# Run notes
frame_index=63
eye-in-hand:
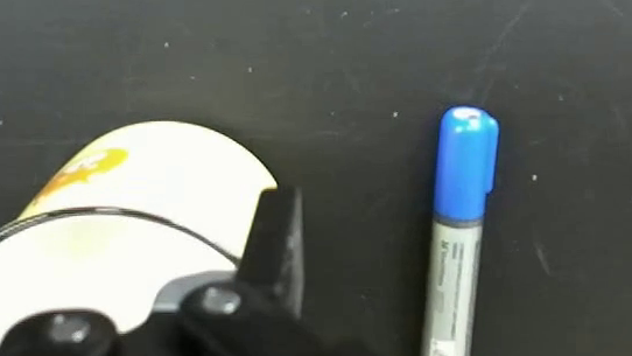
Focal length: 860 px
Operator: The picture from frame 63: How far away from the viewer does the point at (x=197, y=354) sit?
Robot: 112 mm
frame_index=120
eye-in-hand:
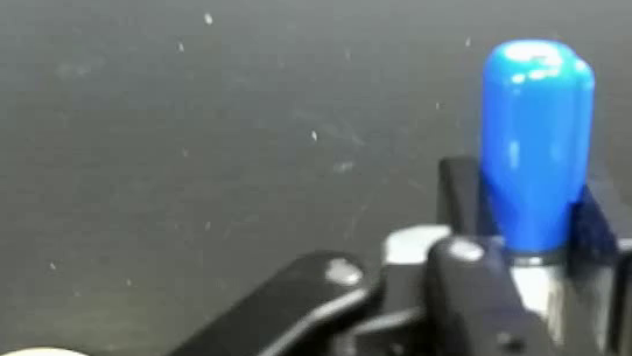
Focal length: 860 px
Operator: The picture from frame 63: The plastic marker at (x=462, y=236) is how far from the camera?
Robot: 301 mm
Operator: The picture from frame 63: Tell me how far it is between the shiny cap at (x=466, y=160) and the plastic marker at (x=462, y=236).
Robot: 29 mm
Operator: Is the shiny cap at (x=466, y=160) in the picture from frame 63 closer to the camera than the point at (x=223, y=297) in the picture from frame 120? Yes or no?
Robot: Yes
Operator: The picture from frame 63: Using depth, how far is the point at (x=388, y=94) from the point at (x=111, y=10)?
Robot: 98 mm
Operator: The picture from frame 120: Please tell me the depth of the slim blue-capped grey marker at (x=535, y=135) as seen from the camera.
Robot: 147 mm
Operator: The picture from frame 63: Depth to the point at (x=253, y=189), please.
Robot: 280 mm
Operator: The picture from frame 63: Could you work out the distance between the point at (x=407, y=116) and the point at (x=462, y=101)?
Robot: 20 mm
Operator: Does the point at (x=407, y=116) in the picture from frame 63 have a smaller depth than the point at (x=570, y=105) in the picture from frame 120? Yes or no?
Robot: No
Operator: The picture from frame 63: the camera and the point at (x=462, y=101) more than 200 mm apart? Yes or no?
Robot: Yes
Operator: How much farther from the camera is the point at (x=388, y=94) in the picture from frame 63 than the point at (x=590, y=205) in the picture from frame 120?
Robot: 149 mm
